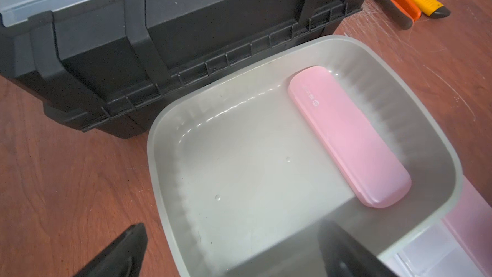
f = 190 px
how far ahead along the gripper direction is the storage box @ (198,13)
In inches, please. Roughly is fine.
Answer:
5 in
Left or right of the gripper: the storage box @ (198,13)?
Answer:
Left
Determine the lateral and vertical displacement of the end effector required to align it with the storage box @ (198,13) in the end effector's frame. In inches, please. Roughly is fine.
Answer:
1 in left, 4 in up
